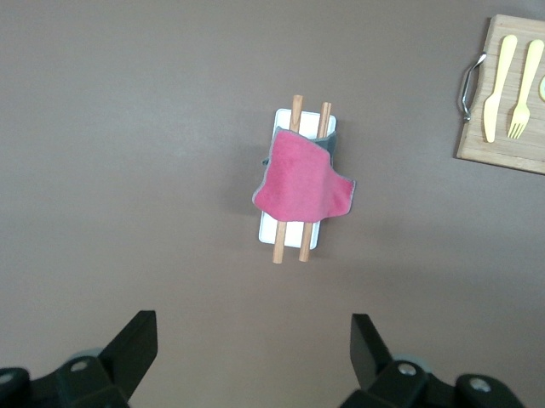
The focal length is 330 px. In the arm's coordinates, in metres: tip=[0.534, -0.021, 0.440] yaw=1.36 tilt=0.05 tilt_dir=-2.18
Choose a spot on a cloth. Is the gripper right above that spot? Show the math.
Cloth: at (300, 179)
Going straight down, the gripper lands at: (278, 233)
Offset right in the image ≈ 0.033 m
Offset up in the image ≈ 0.080 m
Image right, in the arm's axes = (cos(yaw), sin(yaw)) = (cos(1.36), sin(1.36)) = (0.209, 0.978)
Image up, in the arm's axes = (-sin(yaw), cos(yaw)) = (-0.978, 0.209)
Move = offset right × image right + offset up × image up = 0.033 × (0.209, 0.978) + 0.080 × (-0.978, 0.209) = (-0.071, 0.049) m
Target = tip + move = (0.534, -0.021) + (-0.071, 0.049) = (0.463, 0.028) m
Distance to move = √((-0.071)² + 0.049²) = 0.086 m
Lined up (within 0.02 m)? 0.086 ≥ 0.02, so no
